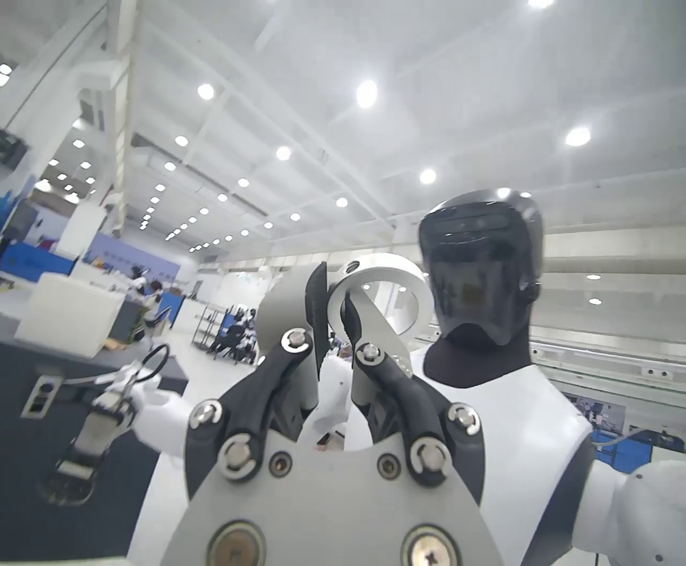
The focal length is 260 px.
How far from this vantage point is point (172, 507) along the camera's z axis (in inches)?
57.19

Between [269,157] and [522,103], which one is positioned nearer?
[522,103]

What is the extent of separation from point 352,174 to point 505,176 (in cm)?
232.7

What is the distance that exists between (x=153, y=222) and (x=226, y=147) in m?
3.58

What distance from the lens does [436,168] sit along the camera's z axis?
3.82m

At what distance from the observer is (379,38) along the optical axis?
257.2 cm

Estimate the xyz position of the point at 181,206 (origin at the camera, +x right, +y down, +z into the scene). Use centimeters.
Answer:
(-417.9, -220.6, 684.9)

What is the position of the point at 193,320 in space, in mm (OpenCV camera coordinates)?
(-3158, 745, 5652)

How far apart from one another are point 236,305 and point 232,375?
2.47m

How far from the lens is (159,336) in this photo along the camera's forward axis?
4.52m

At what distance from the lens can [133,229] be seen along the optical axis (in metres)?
6.66

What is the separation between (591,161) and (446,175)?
1.76 m

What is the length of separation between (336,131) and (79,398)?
428.7cm

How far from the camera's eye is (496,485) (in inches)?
9.07

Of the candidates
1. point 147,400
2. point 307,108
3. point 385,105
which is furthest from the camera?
point 307,108

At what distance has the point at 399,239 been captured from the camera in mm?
5961

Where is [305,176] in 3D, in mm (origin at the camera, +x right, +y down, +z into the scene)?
(-584, -2216, 5092)

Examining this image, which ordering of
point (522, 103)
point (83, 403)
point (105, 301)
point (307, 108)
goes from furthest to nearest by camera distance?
point (307, 108) > point (522, 103) > point (105, 301) > point (83, 403)

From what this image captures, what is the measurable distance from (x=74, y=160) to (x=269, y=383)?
28.510 feet

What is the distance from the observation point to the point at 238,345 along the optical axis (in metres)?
5.54

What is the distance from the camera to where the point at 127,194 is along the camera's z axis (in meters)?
6.55

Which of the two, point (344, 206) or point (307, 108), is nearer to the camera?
point (307, 108)

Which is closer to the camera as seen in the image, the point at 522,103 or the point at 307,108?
the point at 522,103
